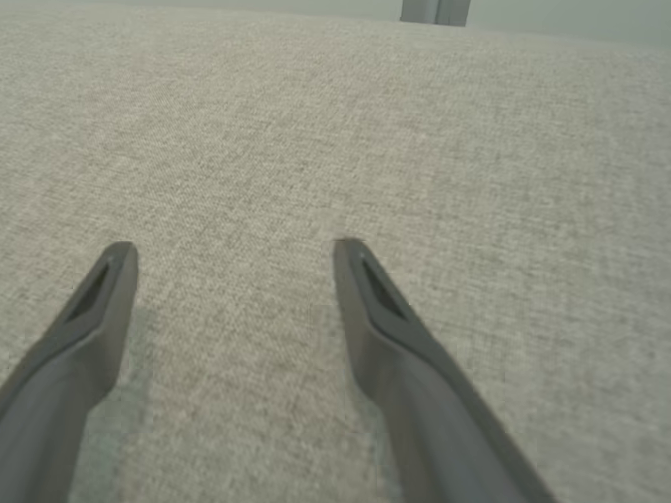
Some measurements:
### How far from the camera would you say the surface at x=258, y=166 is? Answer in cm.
about 15.1 cm

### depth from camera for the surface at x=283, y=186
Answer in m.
about 0.144 m

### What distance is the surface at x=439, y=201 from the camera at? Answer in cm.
about 14.3 cm

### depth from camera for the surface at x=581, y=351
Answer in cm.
about 11.2 cm

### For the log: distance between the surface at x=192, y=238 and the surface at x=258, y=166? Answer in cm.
about 3.6 cm

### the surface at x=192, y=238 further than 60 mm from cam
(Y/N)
Y

